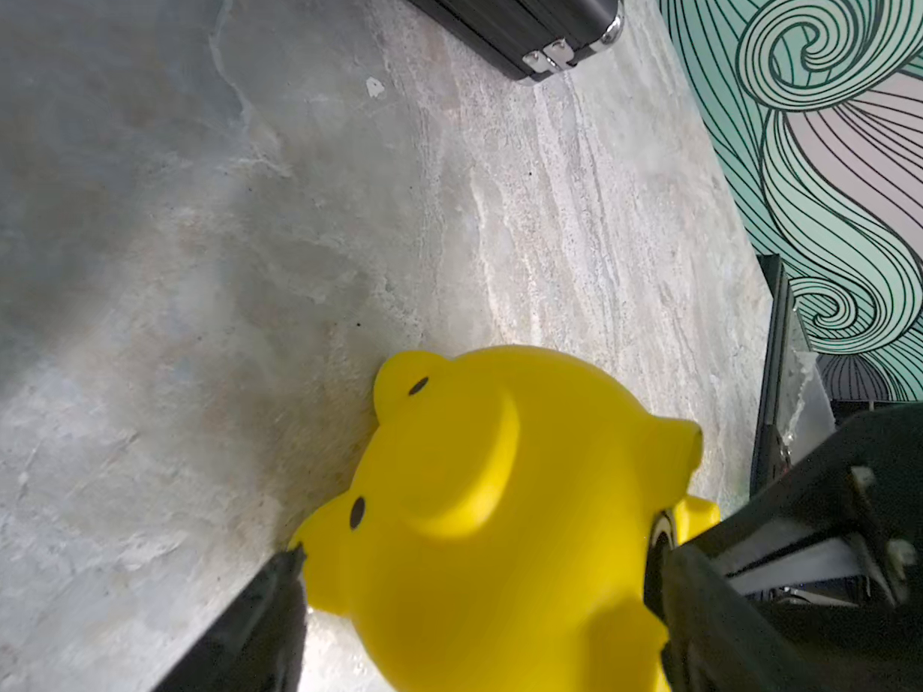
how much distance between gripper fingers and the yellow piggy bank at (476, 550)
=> 2.3cm
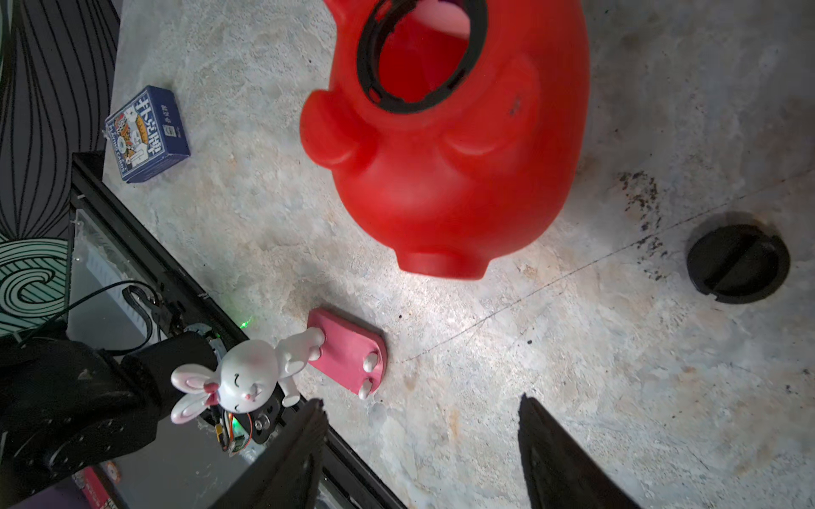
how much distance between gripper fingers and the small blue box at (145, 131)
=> 35.6cm
